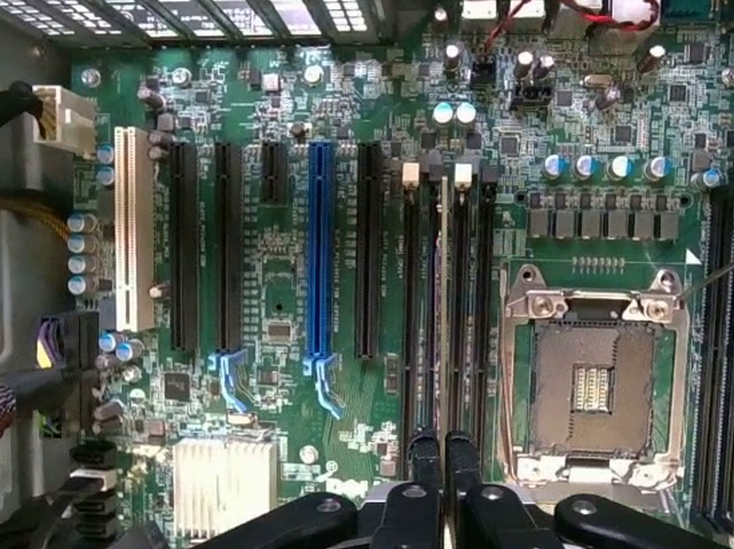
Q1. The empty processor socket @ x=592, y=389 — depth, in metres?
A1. Somewhere near 0.221 metres.

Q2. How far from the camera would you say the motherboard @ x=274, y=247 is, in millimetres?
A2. Looks like 231 millimetres.

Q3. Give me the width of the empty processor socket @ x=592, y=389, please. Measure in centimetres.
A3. It's about 5.0 centimetres across.

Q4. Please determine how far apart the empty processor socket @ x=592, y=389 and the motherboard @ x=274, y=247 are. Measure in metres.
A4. Roughly 0.149 metres in a straight line.

